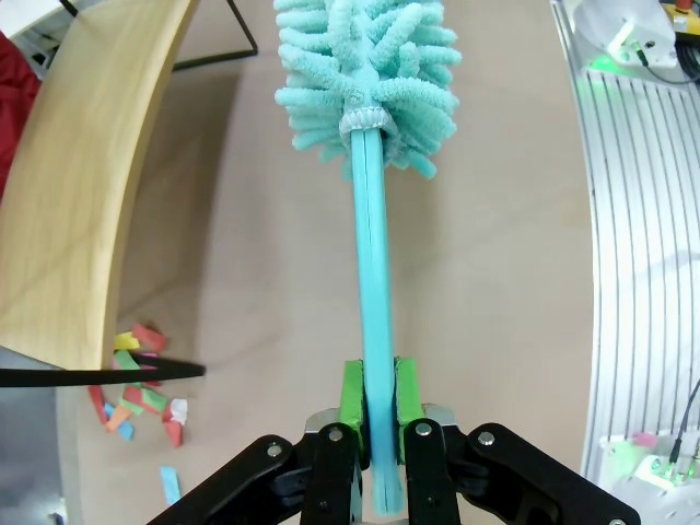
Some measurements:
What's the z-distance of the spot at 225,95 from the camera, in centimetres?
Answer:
45.3
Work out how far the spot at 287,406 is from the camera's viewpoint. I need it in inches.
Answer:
14.6
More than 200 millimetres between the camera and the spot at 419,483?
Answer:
nope
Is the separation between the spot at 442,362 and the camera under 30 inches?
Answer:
yep
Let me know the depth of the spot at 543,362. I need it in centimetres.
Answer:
34.4
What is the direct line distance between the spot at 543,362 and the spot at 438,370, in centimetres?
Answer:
10.3
